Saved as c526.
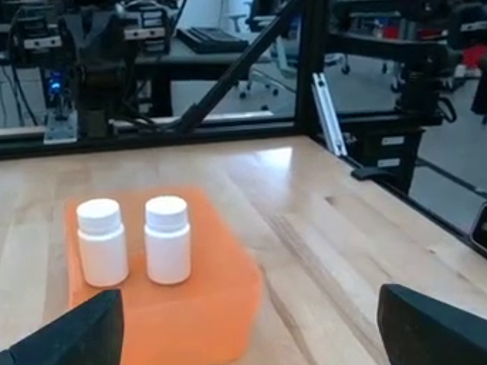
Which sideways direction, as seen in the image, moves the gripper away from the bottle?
right
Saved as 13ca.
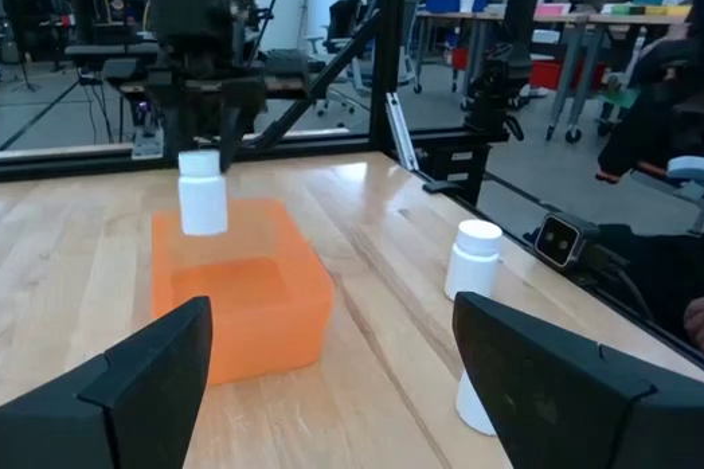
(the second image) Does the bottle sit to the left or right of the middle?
left
